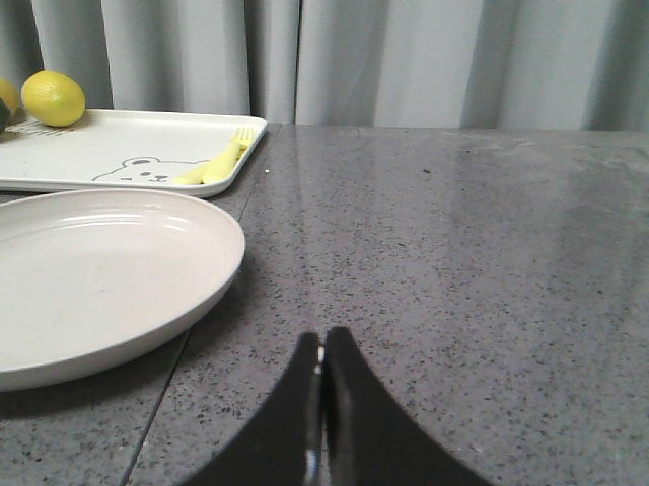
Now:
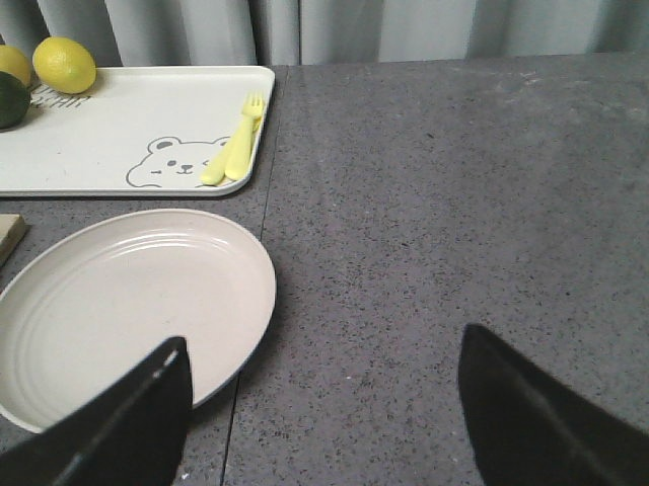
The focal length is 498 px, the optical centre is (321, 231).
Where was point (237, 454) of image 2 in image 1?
[163, 430]
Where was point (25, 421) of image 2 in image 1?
out of view
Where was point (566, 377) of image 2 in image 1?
[616, 367]
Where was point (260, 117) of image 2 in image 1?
[246, 148]
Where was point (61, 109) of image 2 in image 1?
[39, 136]
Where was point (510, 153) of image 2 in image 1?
[513, 186]
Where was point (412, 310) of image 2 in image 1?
[411, 297]
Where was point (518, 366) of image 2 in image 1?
on the gripper
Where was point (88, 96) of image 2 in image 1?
[72, 129]
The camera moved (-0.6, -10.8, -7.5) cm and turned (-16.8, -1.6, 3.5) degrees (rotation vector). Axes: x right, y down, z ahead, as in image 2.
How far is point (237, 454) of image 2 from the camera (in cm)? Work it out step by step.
Match in image 1: (163, 430)
Lens distortion: small
With the camera's turn undone = (163, 430) rotated by (16.8, 1.6, -3.5) degrees = (196, 282)
Disparity in y = 282 - 454 = -172 px
Pixels from centre = 282 - 231 = 51 px
Depth = (focal length × move down - pixels from centre × move ahead) / disparity = (498 × (-10.8) - 51 × (-7.5)) / (-172) = (-5378.4 - (-382.5)) / (-172) = -4995.9 / (-172) = 29.0 cm
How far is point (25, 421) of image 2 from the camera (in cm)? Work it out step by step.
Match in image 1: out of view, so can't triangulate
Depth by eye ≈ 28.8 cm
